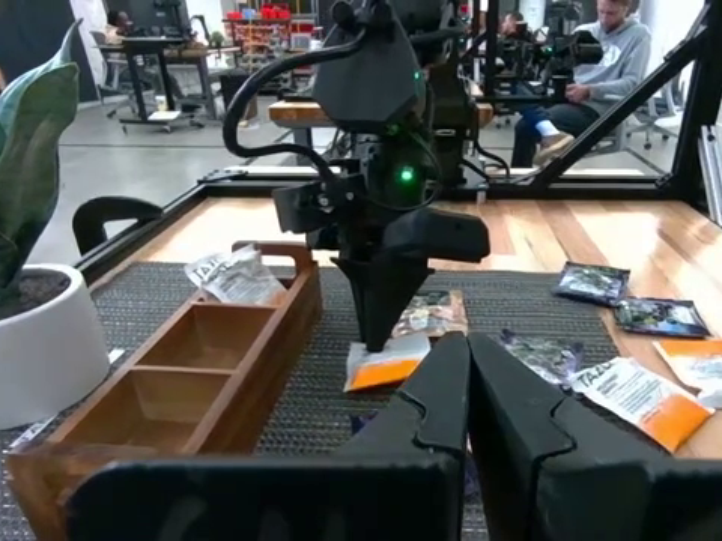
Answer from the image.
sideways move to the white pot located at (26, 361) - Left 0.263 metres
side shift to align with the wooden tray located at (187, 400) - Left 0.165 metres
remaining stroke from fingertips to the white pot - 0.168 metres
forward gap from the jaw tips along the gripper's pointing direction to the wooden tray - 0.165 metres
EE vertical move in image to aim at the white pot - Down
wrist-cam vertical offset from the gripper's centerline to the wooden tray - Down 0.124 metres
